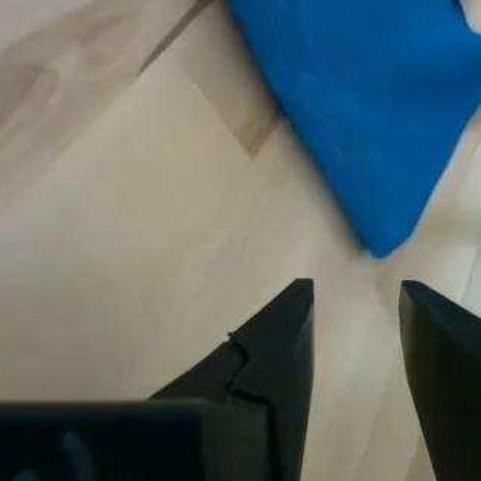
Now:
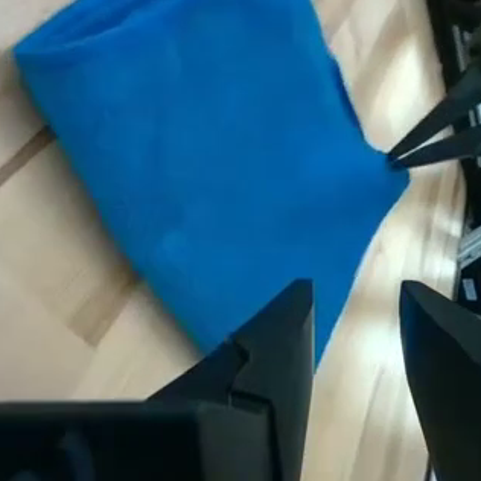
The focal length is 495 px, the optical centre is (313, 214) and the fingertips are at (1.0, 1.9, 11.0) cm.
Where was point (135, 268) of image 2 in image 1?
[280, 104]
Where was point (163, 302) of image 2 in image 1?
[301, 137]
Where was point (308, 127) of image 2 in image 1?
[412, 4]
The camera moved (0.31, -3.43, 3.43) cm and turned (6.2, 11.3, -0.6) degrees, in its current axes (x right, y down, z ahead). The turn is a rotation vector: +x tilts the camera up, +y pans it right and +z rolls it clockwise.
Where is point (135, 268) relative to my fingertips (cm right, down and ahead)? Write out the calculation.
Same point in image 1: (280, 104)
Lens distortion: small
Without the rotation = (280, 104) rotated by (-6.2, -11.3, 0.6) degrees = (182, 156)
Parallax in y = 156 - 268 = -112 px
Pixels from centre = 156 - 214 = -58 px
Depth = (focal length * move down - pixels from centre * move ahead) / parallax = (495 * (-3.43) - (-58) * 3.43) / (-112) = (-1697.85 - (-198.94)) / (-112) = -1498.91 / (-112) = 13.4 cm
Right of the camera = (x - centre x) * depth / focal length = (135 - 313) * 13.4 / 495 = -4.8 cm
Down from the camera = (y - centre y) * depth / focal length = (268 - 214) * 13.4 / 495 = 1.5 cm
From the fingertips = (right, down, depth) - fingertips = (-4.8, 1.5, 13.4) - (1.0, 1.9, 11.0) = (-5.8, -0.4, 2.4) cm
Between the fingers? no
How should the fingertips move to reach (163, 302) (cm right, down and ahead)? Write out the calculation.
Same point in image 1: (301, 137)
Lens distortion: small
Without the rotation = (301, 137) rotated by (-6.2, -11.3, 0.6) degrees = (203, 189)
Parallax in y = 189 - 302 = -113 px
Pixels from centre = 189 - 214 = -25 px
Depth = (focal length * move down - pixels from centre * move ahead) / parallax = (495 * (-3.43) - (-25) * 3.43) / (-113) = (-1697.85 - (-85.75)) / (-113) = -1612.1 / (-113) = 14.3 cm
Right of the camera = (x - centre x) * depth / focal length = (163 - 313) * 14.3 / 495 = -4.3 cm
Down from the camera = (y - centre y) * depth / focal length = (302 - 214) * 14.3 / 495 = 2.5 cm
From the fingertips = (right, down, depth) - fingertips = (-4.3, 2.5, 14.3) - (1.0, 1.9, 11.0) = (-5.3, 0.6, 3.3) cm
Between the fingers? no
